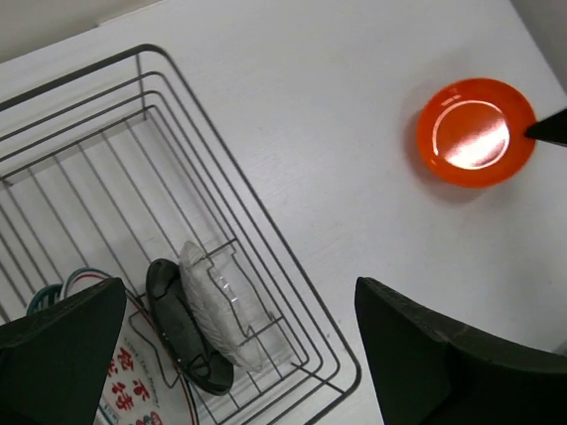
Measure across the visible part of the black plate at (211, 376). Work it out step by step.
Actual span ≈ 13.4 cm
Edge pixels: (150, 267), (220, 394)
Span in the image = sqrt((220 - 150)^2 + (394 - 267)^2) = 145 px
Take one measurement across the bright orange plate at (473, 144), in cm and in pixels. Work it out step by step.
Actual span ≈ 15.9 cm
Edge pixels: (476, 78), (476, 187)
Span in the image = 187 - 78 = 109 px
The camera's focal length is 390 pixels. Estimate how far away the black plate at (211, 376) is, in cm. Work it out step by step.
Distance = focal length * actual span / span in the image = 390 * 13.4 / 145 = 36.0 cm
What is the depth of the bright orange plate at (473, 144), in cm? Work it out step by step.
Distance = focal length * actual span / span in the image = 390 * 15.9 / 109 = 56.9 cm
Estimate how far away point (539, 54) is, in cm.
63.5
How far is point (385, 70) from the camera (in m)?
0.568
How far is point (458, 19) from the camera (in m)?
0.610
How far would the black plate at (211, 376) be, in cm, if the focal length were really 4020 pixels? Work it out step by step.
Distance = focal length * actual span / span in the image = 4020 * 13.4 / 145 = 371.5 cm
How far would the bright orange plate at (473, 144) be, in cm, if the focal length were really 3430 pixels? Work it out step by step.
Distance = focal length * actual span / span in the image = 3430 * 15.9 / 109 = 500.3 cm
